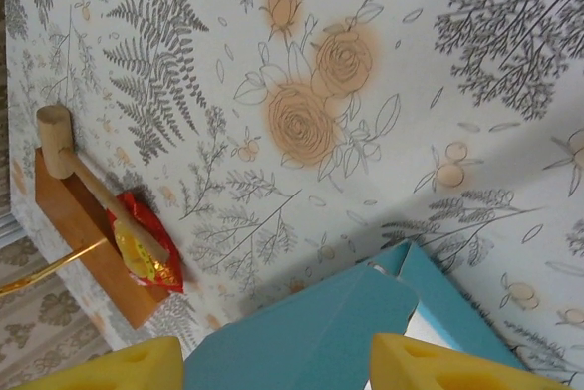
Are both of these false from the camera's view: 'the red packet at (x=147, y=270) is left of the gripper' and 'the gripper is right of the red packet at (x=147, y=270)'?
No.
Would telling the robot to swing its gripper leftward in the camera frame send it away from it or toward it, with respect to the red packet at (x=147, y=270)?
Toward it.
